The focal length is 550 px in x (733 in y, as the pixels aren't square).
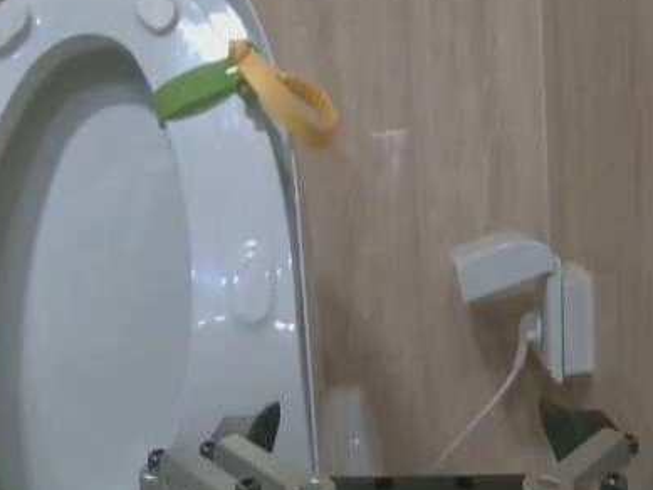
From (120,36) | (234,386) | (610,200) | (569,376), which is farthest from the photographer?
(569,376)

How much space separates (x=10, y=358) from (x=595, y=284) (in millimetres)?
568

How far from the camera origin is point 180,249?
0.478 metres

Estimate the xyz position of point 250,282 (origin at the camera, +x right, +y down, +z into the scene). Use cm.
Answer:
(-5.4, 2.0, 40.2)

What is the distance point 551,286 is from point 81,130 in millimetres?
487

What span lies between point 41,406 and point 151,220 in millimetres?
152

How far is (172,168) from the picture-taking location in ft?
1.579

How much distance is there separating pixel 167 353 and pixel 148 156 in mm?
126

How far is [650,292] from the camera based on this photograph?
0.456 m

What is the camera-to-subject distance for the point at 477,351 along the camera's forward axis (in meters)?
0.735

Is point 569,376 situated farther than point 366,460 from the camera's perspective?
Yes

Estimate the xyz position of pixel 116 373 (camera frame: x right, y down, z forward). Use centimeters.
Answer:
(-17.7, 8.2, 48.6)

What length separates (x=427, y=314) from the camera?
0.740m

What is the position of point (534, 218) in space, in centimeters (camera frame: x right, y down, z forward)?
(28.2, -2.7, 71.9)

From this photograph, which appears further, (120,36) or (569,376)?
(569,376)

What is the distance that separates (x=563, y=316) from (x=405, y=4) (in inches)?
14.33

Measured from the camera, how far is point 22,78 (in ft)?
1.547

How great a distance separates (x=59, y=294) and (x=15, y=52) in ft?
0.500

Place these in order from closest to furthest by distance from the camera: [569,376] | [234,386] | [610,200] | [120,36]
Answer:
[234,386] → [120,36] → [610,200] → [569,376]

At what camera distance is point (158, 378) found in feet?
1.578

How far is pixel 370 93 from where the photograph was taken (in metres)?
0.731

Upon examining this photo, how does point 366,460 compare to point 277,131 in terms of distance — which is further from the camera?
point 366,460

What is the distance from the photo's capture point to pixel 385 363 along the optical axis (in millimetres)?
748
